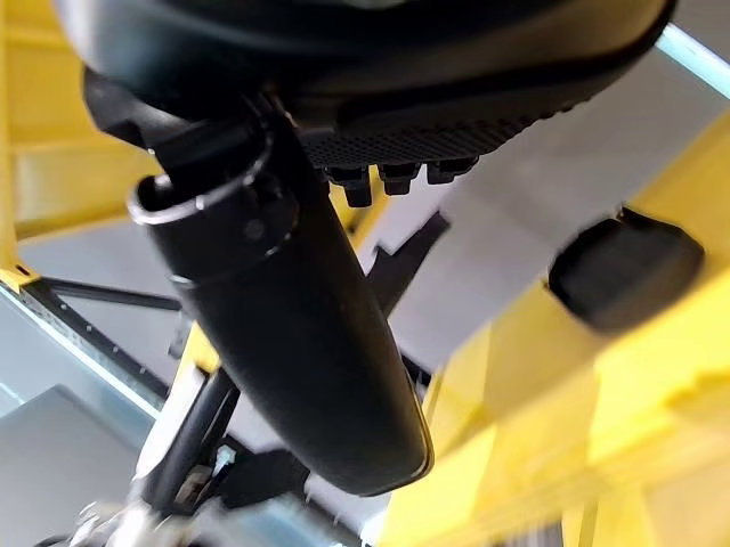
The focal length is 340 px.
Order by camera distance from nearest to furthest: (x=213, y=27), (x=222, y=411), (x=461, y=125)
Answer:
(x=213, y=27)
(x=461, y=125)
(x=222, y=411)

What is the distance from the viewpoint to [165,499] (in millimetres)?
280

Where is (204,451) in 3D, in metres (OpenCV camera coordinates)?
(-0.120, 0.126, 0.261)

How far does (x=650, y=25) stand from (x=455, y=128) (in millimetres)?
29

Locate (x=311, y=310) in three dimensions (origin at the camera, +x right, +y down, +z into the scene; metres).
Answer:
(-0.010, 0.005, 0.063)

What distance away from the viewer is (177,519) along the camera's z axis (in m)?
0.281

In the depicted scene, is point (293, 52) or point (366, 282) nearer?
point (293, 52)

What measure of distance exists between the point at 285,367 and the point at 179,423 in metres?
0.245

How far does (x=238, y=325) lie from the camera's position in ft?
0.203

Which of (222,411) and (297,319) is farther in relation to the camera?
(222,411)

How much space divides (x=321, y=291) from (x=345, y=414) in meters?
0.031

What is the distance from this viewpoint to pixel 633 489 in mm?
266

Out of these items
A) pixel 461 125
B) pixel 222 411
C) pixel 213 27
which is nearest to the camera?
pixel 213 27

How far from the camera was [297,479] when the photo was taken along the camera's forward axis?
0.270 metres

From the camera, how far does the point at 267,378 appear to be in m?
0.068

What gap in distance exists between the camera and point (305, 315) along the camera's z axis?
0.207 feet

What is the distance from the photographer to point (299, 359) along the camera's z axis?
0.221ft

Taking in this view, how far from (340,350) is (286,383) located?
13mm

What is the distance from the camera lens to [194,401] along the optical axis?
0.863 ft

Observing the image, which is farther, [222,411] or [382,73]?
[222,411]

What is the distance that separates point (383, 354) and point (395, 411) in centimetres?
1.6

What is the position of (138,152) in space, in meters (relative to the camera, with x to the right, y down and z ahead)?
(-0.209, -0.124, 0.322)
